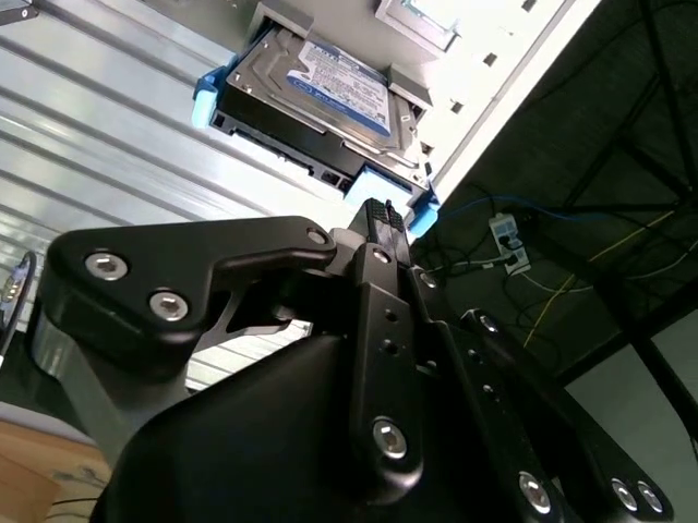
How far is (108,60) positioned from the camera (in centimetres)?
32.0

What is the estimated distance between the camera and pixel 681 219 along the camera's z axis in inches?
51.80

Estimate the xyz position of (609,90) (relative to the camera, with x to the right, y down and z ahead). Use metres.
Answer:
(0.678, -0.437, 1.106)

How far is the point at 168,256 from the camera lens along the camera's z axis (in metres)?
0.082

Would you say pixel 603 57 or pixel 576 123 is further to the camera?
pixel 576 123

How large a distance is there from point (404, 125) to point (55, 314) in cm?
21.3

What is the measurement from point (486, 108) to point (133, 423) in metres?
0.337

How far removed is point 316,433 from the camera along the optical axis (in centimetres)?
6.9

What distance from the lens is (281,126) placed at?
186 millimetres

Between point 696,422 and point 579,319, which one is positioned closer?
point 696,422

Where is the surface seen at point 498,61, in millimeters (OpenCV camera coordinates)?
(110, -144, 311)

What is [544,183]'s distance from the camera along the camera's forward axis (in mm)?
1270

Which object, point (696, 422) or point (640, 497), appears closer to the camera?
point (640, 497)

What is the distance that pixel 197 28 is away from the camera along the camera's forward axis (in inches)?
11.88

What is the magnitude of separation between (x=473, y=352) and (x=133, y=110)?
347mm

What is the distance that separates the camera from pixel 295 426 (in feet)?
0.224

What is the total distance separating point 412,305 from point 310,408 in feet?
0.172
